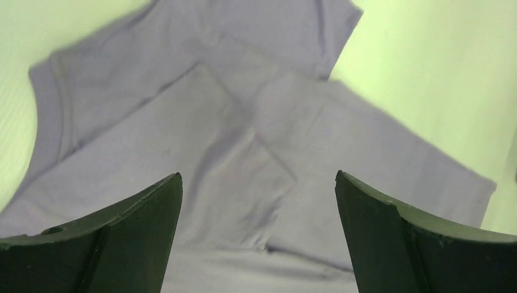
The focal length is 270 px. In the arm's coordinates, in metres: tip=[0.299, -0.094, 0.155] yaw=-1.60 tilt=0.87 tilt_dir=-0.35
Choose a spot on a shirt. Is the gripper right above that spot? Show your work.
Shirt: pixel (243, 122)
Going straight down, the gripper lands at: (213, 156)
Gap right in the image ≈ 0.033 m
Gap up in the image ≈ 0.037 m
Image right, in the arm's axes = (cos(yaw), sin(yaw)) = (cos(-1.60), sin(-1.60)) = (-0.029, -1.000)
Image up, in the arm's axes = (-sin(yaw), cos(yaw)) = (1.000, -0.029)
Move = gap right × image right + gap up × image up = 0.033 × (-0.029, -1.000) + 0.037 × (1.000, -0.029) = (0.036, -0.034) m
Target = tip + move = (0.299, -0.094) + (0.036, -0.034) = (0.335, -0.128) m
Distance to move = √(0.036² + (-0.034)²) = 0.050 m
Lined up (within 0.02 m)? 0.050 ≥ 0.02, so no
